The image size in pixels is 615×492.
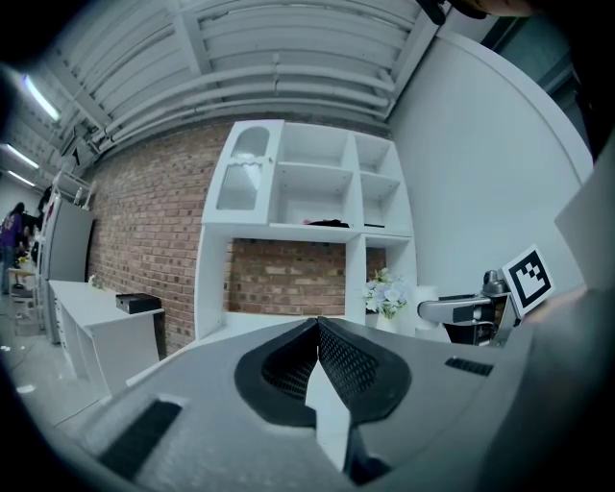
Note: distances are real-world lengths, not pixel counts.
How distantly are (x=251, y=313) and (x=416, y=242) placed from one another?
1.210 m

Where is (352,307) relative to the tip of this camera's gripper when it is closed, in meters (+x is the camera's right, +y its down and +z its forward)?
(0.194, 0.247, 0.550)

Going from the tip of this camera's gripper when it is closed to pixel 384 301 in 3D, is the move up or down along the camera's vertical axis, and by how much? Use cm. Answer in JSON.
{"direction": "down", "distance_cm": 10.9}

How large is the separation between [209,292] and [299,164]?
2.378 ft

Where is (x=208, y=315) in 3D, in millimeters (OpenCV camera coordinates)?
(-463, 318, 538)

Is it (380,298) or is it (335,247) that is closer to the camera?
(380,298)

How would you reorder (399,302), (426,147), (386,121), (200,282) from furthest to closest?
1. (386,121)
2. (426,147)
3. (200,282)
4. (399,302)

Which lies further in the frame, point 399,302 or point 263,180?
point 263,180

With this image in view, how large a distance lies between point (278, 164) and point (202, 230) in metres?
0.450

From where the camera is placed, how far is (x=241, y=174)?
58.1 centimetres

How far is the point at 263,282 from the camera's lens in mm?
794

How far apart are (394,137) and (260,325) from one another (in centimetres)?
188.8

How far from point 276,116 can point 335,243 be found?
4.184ft

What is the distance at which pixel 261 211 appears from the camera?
21.67 inches

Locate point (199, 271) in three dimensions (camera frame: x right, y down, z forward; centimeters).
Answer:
(-45.2, 10.6, 50.0)

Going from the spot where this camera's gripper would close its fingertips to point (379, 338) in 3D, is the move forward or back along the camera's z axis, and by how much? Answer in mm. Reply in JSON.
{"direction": "back", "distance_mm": 39}

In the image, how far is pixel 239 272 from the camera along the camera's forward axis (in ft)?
2.585

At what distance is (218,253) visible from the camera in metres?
0.657

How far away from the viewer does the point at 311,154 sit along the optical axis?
0.900m

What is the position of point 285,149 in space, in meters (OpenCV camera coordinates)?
(-0.164, -0.638, 0.852)

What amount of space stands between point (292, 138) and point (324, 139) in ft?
0.641

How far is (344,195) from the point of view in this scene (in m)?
0.799

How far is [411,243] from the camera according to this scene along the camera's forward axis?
2.021 ft

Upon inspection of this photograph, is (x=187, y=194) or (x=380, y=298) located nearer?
(x=380, y=298)

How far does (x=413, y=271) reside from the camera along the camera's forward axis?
0.592m

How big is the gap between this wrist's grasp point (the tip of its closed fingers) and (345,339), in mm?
38

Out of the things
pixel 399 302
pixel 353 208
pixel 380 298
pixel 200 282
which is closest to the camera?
pixel 399 302
